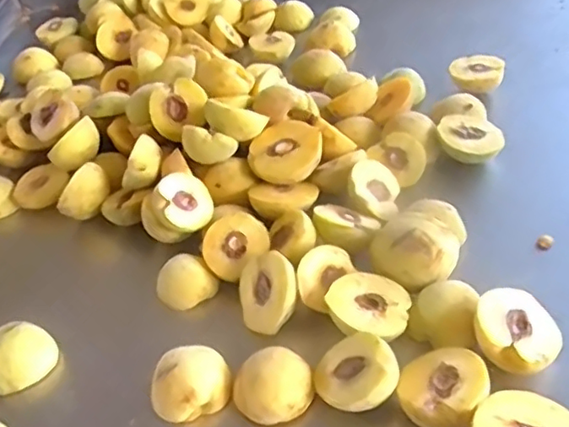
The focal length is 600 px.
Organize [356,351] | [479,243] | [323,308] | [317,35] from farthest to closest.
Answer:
[317,35], [479,243], [323,308], [356,351]

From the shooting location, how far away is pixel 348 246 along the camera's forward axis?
1.902 feet

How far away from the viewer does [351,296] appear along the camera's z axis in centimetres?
51.6

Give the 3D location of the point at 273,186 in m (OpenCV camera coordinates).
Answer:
(-0.011, -0.030, 0.649)

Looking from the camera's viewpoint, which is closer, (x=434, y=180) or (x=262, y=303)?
(x=262, y=303)

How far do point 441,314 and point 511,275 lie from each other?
105mm

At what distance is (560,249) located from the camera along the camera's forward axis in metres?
0.587

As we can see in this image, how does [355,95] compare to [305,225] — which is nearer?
[305,225]

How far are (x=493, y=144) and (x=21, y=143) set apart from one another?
0.597m

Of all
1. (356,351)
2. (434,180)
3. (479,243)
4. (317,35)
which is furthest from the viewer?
(317,35)

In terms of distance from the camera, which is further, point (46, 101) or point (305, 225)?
point (46, 101)

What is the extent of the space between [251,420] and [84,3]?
916mm

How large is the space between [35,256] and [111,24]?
1.578ft

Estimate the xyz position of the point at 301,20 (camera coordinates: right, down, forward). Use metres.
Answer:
(0.029, -0.325, 1.005)

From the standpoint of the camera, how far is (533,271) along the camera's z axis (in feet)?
1.867

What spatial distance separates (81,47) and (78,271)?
0.522 meters

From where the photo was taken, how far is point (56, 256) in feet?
2.173

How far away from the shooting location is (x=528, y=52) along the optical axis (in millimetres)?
860

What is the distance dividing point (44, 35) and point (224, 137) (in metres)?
0.578

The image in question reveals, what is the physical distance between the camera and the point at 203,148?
63.5cm

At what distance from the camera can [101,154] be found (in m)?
0.750

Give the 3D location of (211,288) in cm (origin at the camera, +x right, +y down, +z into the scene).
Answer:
(-7.1, 7.3, 58.2)

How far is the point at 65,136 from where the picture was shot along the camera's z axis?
2.324ft
